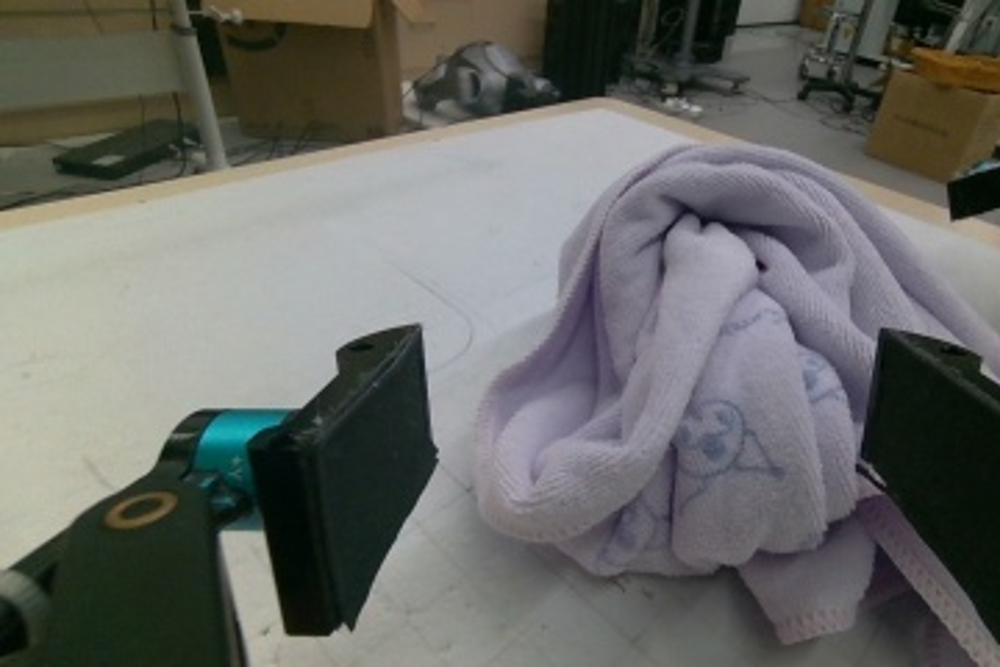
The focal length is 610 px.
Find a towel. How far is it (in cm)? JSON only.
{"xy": [709, 376], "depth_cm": 15.9}
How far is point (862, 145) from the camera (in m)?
2.721
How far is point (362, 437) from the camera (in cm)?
7.7
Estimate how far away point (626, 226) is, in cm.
18.6
